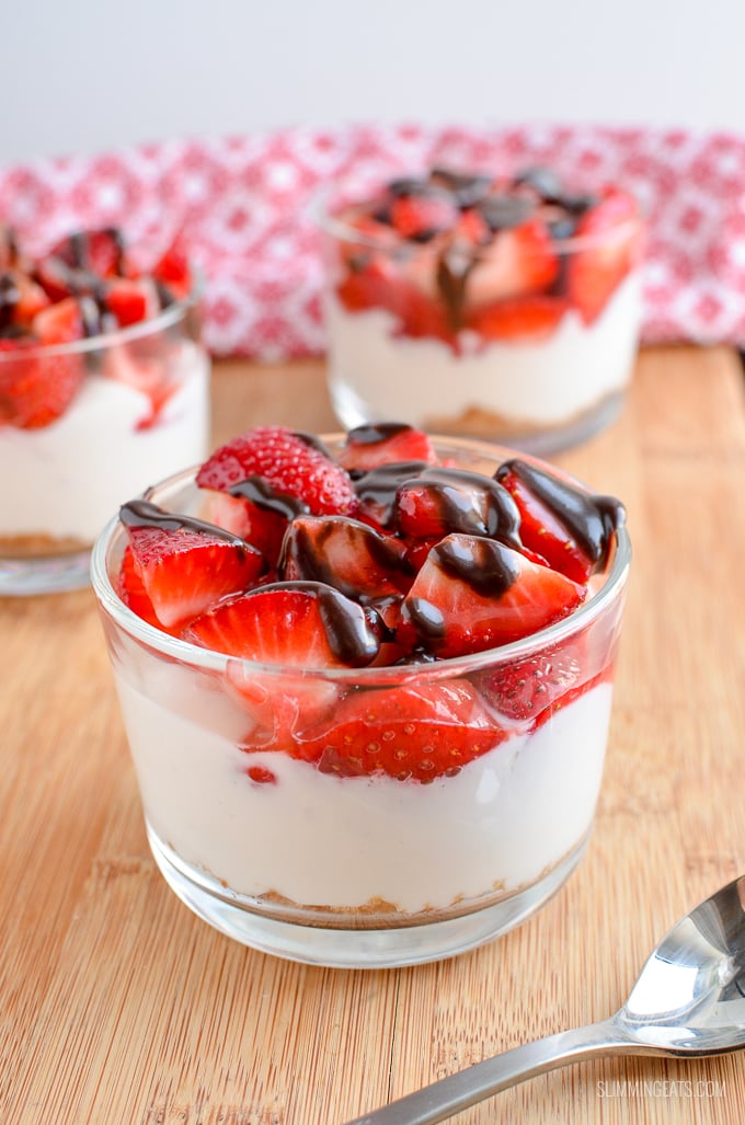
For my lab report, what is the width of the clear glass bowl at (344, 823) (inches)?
About 3.6in.
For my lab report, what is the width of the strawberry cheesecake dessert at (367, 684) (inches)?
About 3.7in.
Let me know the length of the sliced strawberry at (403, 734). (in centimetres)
Around 3.3cm, longest side.
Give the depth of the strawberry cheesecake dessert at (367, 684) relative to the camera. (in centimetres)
Roughly 31.4cm from the viewpoint.
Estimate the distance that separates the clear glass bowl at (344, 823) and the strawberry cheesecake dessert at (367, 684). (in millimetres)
The distance is about 28mm.
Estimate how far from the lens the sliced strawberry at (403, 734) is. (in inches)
The depth is 12.4in.
